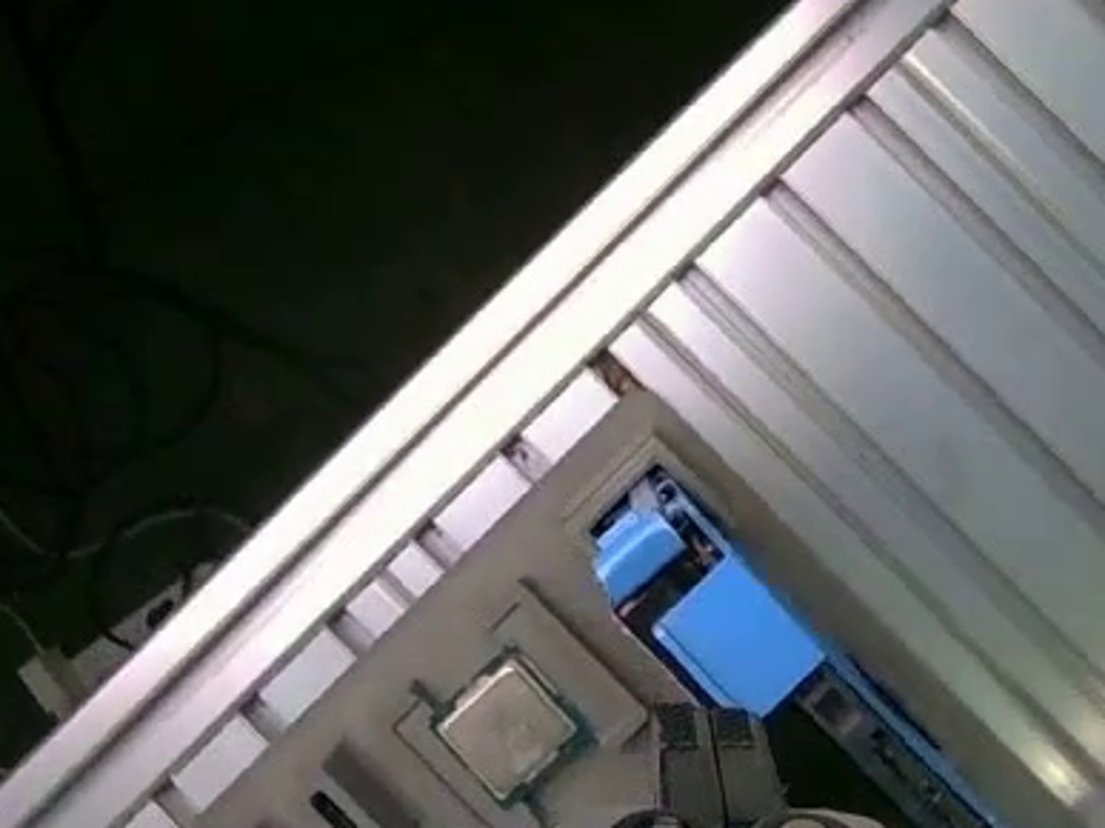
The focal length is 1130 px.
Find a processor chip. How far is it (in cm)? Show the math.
Location: (506, 726)
Edges: (468, 686), (546, 770)
Span in pixels = sqrt((546 - 468)^2 + (770 - 686)^2) = 115 px
Real span: about 3.5 cm
Distance from the camera = focal length * real span / span in pixels = 1130 * 3.5 / 115 = 34.4 cm
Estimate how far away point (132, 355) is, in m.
1.197
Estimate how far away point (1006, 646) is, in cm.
36.5
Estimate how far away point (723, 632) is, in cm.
20.8
